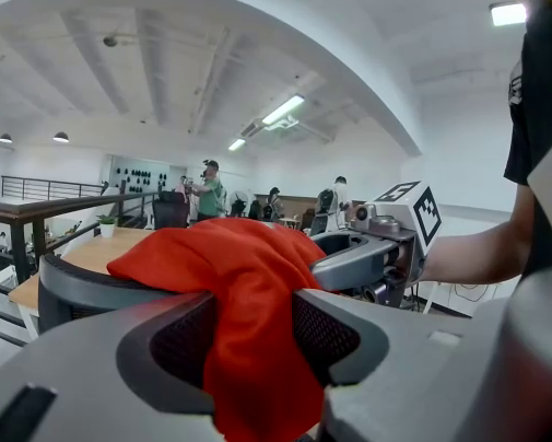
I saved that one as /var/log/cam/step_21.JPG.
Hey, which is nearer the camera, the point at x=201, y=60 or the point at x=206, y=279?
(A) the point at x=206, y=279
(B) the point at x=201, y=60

(A)

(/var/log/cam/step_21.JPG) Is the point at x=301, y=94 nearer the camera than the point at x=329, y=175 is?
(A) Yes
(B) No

(A)

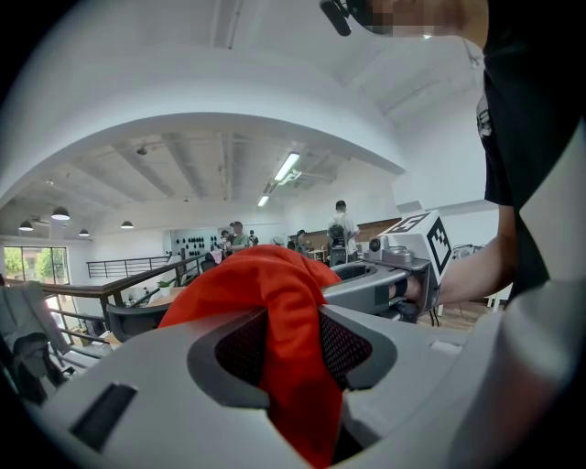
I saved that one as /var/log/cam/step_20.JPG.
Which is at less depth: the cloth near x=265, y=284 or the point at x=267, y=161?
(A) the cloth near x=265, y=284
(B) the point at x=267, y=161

(A)

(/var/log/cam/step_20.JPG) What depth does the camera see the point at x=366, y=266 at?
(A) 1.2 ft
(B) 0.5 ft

(B)

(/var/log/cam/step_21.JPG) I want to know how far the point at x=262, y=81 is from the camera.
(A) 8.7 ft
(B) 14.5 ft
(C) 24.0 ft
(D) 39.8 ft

(A)

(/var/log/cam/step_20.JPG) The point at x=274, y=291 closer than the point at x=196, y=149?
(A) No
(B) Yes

(B)

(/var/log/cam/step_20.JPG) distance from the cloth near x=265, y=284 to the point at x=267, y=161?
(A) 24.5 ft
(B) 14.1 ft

(B)

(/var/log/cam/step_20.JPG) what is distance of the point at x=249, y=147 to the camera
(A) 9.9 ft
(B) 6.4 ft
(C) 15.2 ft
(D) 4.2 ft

(A)

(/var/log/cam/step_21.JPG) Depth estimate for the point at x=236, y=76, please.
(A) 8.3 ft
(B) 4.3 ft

(A)

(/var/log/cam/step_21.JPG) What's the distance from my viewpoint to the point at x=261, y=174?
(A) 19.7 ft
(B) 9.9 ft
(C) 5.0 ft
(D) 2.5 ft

(A)

